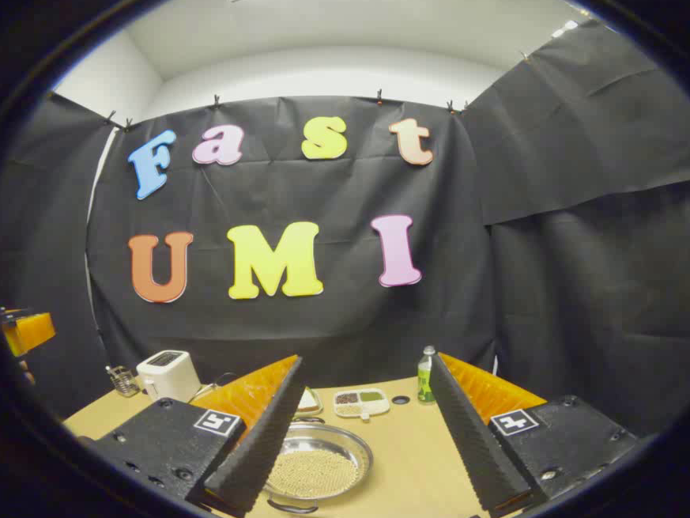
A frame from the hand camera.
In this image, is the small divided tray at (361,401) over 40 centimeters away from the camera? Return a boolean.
true

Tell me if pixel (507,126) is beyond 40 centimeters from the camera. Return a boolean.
true

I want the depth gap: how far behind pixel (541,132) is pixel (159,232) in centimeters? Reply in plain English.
Pixel (159,232) is farther by 23.2 centimeters.

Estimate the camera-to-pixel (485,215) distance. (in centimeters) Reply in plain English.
About 96.3 centimeters.

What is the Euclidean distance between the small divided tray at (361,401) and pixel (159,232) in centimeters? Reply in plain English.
Looks like 101.7 centimeters.

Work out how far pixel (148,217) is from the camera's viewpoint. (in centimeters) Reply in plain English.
The camera is 80.9 centimeters from pixel (148,217).

